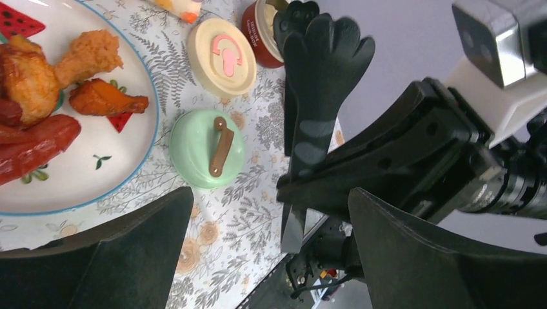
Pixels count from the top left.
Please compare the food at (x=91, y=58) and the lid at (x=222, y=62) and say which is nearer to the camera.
Pretty sure it's the food.
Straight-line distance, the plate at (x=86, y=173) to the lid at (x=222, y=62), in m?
It's about 0.230 meters.
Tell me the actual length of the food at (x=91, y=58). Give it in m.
It measures roughly 0.058 meters.
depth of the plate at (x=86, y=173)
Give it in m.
Depth: 0.262 meters.
